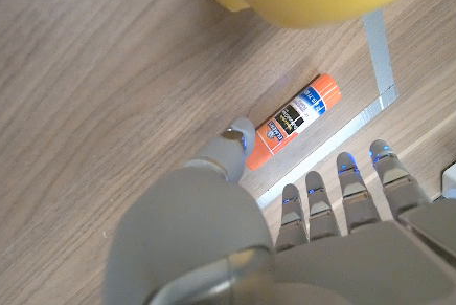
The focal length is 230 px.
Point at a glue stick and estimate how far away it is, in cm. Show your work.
Position in the image: (315, 100)
Edge pixels: (279, 109), (298, 132)
Apparent size = sqrt((298 - 279)**2 + (132 - 109)**2) = 30 px
Actual size ~ 2.7 cm
Distance from the camera = focal length * actual size / apparent size = 230 * 2.7 / 30 = 20.7 cm
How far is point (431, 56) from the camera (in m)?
0.249
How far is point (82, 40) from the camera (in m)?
0.152
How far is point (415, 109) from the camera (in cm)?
28.6
